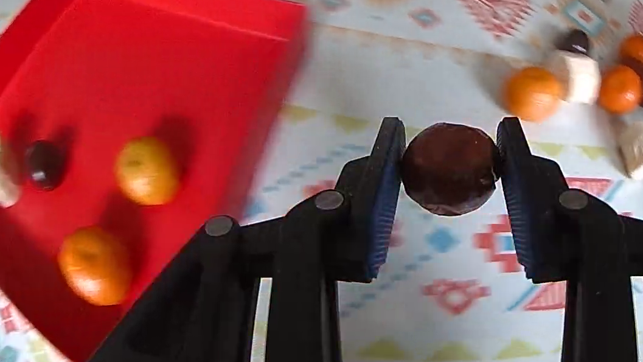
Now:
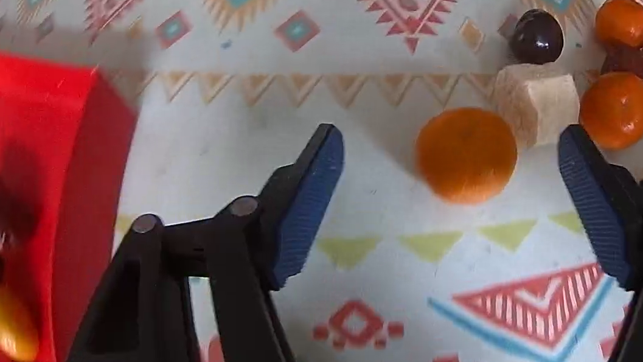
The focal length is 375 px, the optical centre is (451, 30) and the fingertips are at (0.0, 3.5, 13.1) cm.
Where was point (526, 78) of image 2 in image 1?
[568, 56]
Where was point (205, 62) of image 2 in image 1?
[362, 25]
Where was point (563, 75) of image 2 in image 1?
[591, 61]
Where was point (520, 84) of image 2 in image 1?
[564, 59]
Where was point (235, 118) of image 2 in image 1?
[385, 59]
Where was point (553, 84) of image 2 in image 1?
[584, 63]
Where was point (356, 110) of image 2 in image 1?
[466, 67]
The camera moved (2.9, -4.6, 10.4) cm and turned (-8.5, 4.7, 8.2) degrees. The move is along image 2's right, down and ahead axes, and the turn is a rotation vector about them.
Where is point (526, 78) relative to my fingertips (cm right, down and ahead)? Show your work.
Match in image 1: (568, 56)
Lens distortion: small
With the camera's turn undone = (568, 56) rotated by (8.5, -4.7, -8.2) degrees = (534, -14)
Disparity in y = -14 − 78 = -92 px
Pixels from centre = -14 − 30 = -44 px
Depth = (focal length × move down − pixels from centre × move ahead) / disparity = (375 × (-4.6) − (-44) × 10.4) / (-92) = (-1725 − (-457.6)) / (-92) = -1267.4 / (-92) = 13.8 cm
Right of the camera = (x − centre x) × depth / focal length = (526 − 451) × 13.8 / 375 = 2.8 cm
Down from the camera = (y − centre y) × depth / focal length = (78 − 30) × 13.8 / 375 = 1.8 cm
Offset = (right, down, depth) − fingertips = (2.8, 1.8, 13.8) − (0.0, 3.5, 13.1) = (2.8, -1.7, 0.7) cm
Is that point where the fingertips would close? maybe
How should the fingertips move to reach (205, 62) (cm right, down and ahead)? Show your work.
Match in image 1: (362, 25)
Lens distortion: too large to triangulate
Estimated depth ≈ 14.9 cm
Right of the camera ≈ -11.6 cm
Down from the camera ≈ 1.5 cm
Offset = (right, down, depth) − fingertips = (-11.6, 1.5, 14.9) − (0.0, 3.5, 13.1) = (-11.6, -2.0, 1.8) cm
Is that point where the fingertips would close? no
